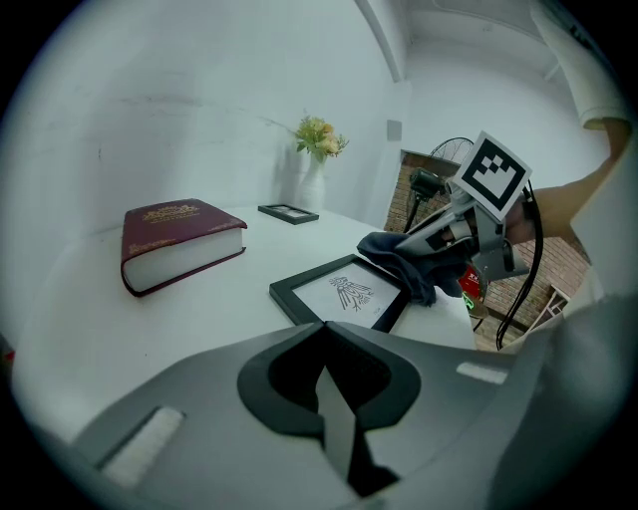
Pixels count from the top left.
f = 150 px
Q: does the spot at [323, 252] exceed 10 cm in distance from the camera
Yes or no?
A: Yes
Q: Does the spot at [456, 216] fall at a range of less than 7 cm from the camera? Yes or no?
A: No
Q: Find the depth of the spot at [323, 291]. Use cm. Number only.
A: 16.4
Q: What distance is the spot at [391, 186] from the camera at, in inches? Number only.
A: 60.9
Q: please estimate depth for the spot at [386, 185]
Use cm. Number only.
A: 151.1
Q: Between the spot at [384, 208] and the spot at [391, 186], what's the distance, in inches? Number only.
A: 10.5
